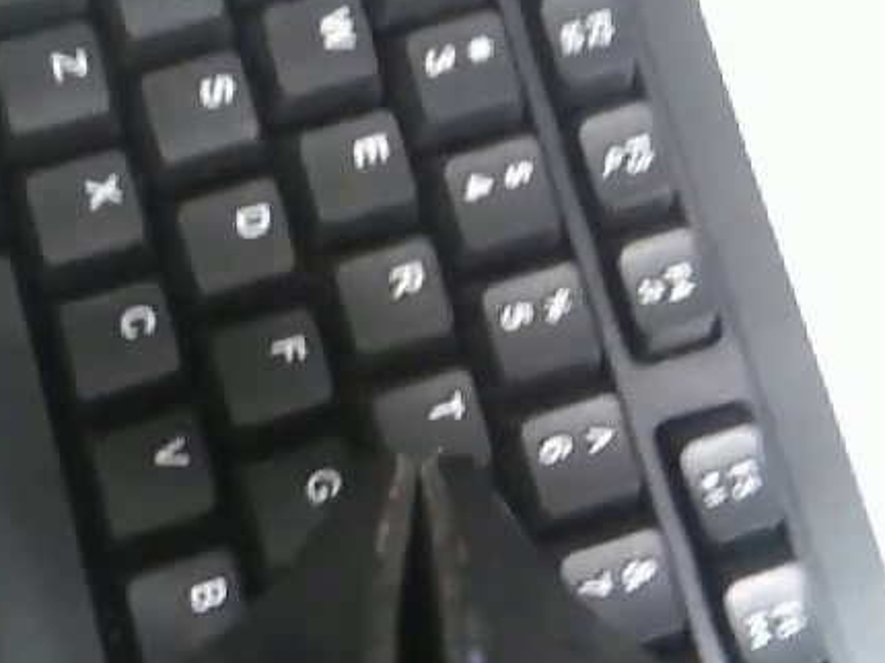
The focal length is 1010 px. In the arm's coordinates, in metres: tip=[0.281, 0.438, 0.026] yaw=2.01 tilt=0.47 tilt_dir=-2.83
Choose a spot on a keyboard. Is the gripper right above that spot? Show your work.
Keyboard: at (202, 114)
Spot straight below the gripper: (404, 555)
Gap right in the image ≈ -0.029 m
Gap up in the image ≈ 0.061 m
Image right, in the arm's axes = (cos(yaw), sin(yaw)) = (cos(2.01), sin(2.01)) = (-0.425, 0.905)
Image up, in the arm's axes = (-sin(yaw), cos(yaw)) = (-0.905, -0.425)
Move = gap right × image right + gap up × image up = -0.029 × (-0.425, 0.905) + 0.061 × (-0.905, -0.425) = (-0.043, -0.052) m
Goal = tip + move = (0.281, 0.438) + (-0.043, -0.052) = (0.238, 0.386) m
Length of the move = √((-0.043)² + (-0.052)²) = 0.067 m
Lined up (within 0.02 m)? 0.067 ≥ 0.02, so no
